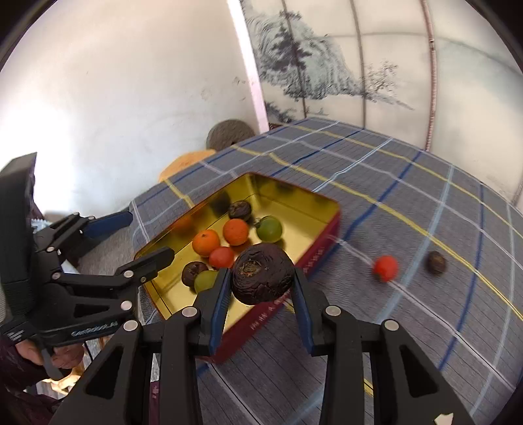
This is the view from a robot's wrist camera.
(1) Before I do anything, I need to know how wide the dark brown wrinkled fruit at (262, 270) is.
Solution: ~3.5 centimetres
(2) Along the viewing direction, how far away is the red fruit at (385, 266)?
Solution: ~18.7 centimetres
(3) Which is closest to the camera between the plaid cloth at (407, 204) and the dark brown wrinkled fruit at (262, 270)?
Solution: the dark brown wrinkled fruit
